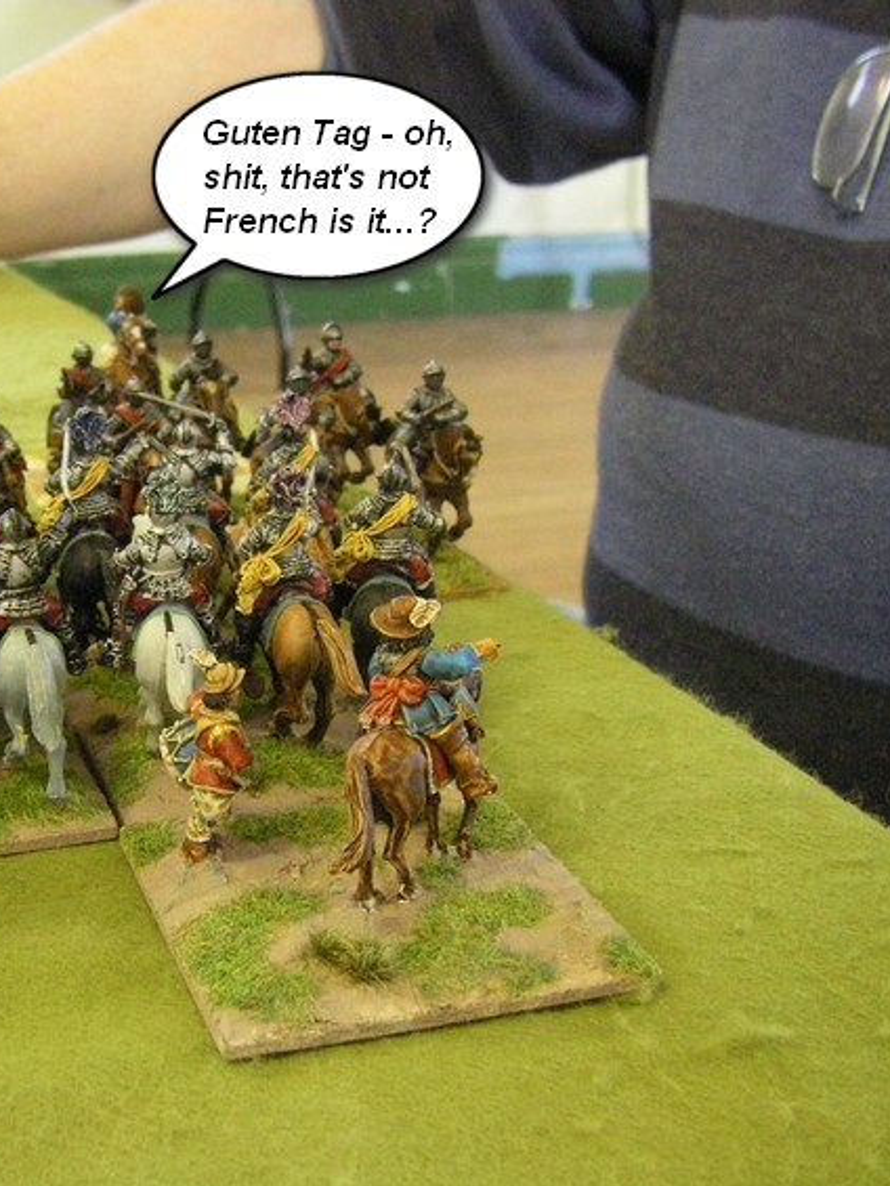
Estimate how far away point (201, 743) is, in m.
0.26
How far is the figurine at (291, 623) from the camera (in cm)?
31.6
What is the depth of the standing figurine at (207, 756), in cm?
26.3
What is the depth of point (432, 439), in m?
0.37
